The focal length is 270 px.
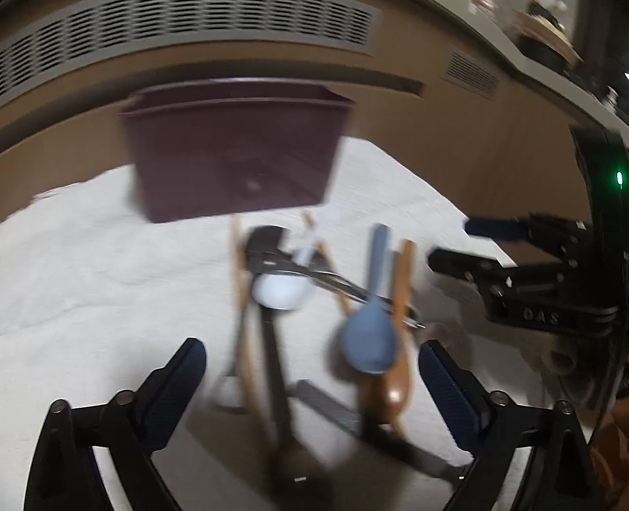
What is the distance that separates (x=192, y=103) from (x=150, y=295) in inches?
5.28

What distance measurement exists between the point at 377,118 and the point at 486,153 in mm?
508

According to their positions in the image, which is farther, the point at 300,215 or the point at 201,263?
the point at 300,215

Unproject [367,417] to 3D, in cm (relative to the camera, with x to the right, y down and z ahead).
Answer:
(3.0, 9.1, 13.0)

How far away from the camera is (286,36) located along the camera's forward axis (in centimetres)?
23.9

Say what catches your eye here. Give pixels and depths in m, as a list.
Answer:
- dark purple plastic caddy [236,159]: 0.192 m
- white textured cloth [91,282]: 0.153 m
- blue plastic spoon [370,339]: 0.143 m
- white plastic spoon [280,291]: 0.182 m
- brown wooden spoon [396,387]: 0.129 m

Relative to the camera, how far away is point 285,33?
0.774ft

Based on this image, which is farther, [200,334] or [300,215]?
[300,215]

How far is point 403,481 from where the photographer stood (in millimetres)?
105

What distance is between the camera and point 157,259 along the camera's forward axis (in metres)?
0.181

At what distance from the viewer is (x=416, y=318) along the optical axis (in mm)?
185

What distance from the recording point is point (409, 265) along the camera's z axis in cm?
20.6

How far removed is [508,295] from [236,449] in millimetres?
159

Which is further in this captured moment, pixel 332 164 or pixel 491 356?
pixel 332 164

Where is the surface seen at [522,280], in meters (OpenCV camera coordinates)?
(0.110, 0.012, 0.111)

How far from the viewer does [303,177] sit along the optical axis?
0.228 m

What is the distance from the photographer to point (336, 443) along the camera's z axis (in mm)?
120

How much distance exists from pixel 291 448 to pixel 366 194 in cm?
25.2
